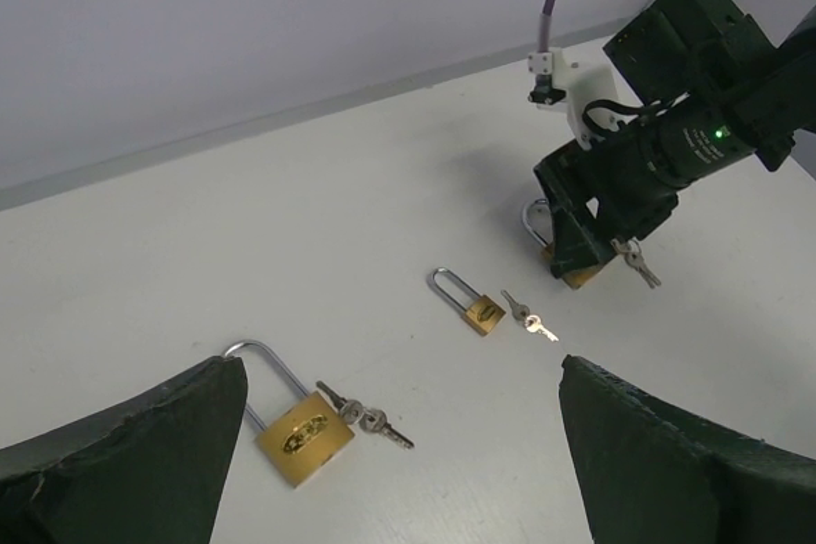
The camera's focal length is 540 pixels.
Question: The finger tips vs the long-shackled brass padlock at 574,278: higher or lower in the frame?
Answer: In the frame, the finger tips appear lower than the long-shackled brass padlock at 574,278.

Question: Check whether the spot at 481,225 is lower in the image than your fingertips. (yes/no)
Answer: No.

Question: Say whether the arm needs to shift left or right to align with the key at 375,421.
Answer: Left, no doubt.

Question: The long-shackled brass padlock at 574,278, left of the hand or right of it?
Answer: That's right.

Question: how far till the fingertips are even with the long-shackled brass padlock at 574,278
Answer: 266 mm more.

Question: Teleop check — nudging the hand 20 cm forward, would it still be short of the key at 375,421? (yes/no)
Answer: No

